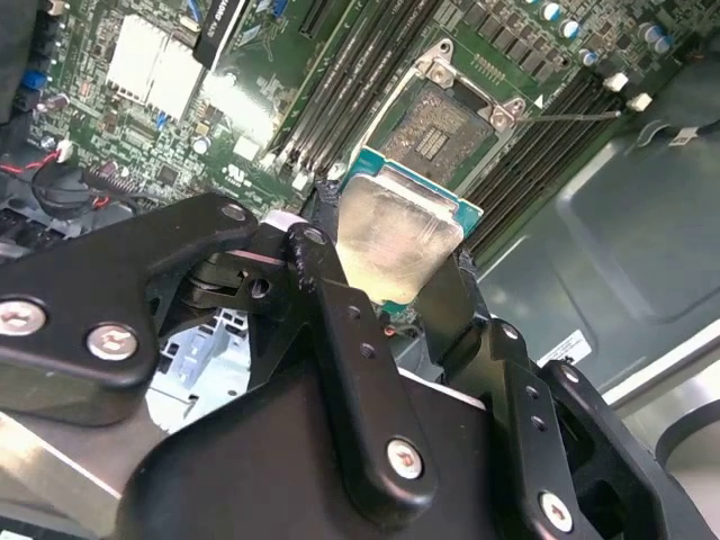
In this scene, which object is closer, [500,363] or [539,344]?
[500,363]

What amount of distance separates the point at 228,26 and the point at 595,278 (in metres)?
0.215

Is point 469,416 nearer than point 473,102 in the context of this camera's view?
Yes

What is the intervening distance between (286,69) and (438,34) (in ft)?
0.285

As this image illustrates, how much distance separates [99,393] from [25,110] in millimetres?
288

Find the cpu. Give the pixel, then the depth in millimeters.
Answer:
(396, 225), 143 millimeters

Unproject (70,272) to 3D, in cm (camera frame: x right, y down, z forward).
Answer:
(-4.3, 0.1, 6.7)

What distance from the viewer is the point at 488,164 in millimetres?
285

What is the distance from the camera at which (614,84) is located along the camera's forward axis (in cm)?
23.9

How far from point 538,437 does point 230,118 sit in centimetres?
25.2

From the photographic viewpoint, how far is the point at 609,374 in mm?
198

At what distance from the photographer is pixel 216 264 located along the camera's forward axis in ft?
0.325

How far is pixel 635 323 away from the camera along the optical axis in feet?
0.665

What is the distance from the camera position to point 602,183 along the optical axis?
0.888 ft

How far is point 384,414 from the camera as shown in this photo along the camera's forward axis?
67 millimetres

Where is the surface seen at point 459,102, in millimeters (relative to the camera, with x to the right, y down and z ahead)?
(60, -97, 261)

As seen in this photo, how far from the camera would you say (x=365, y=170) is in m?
0.135

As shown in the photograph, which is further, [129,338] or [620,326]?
[620,326]
